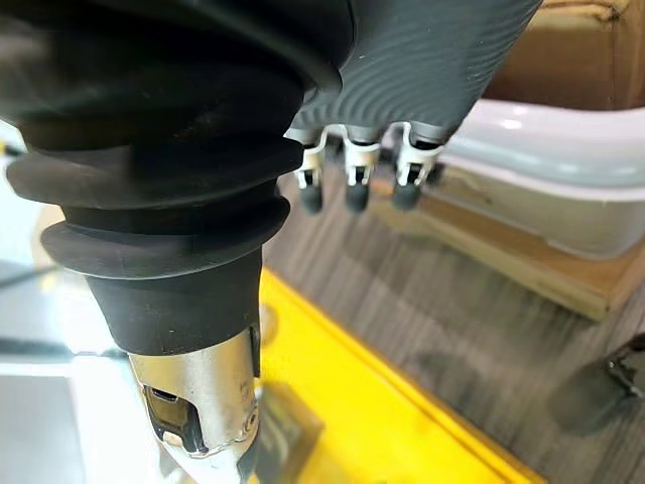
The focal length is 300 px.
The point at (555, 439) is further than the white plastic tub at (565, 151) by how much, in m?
0.313 m.
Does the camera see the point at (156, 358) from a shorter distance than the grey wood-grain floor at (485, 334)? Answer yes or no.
Yes.
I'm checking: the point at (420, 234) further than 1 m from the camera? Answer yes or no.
No.
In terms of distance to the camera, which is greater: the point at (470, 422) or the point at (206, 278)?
The point at (470, 422).
